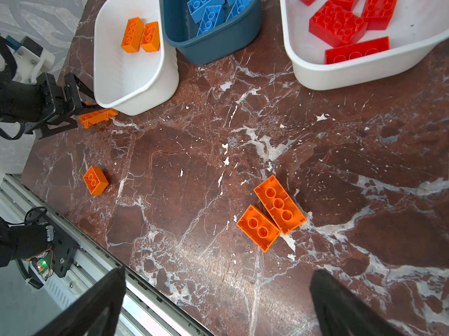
Closer to the gripper's fingertips: the orange brick at (286, 215) or the white tub at (425, 21)?
[A] the orange brick [B] the white tub
A
quick one: does the orange brick at (286, 215) move right or left to get to the blue brick at (198, 11)?
[A] left [B] right
A
In the displayed image, does the blue brick at (198, 11) lie down or up relative to the orange brick at (286, 215)?
[A] down [B] up
B
Is the orange brick at (286, 215) supposed to come closer to the camera or go farther from the camera to get to the blue brick at (198, 11)?
[A] closer [B] farther
B
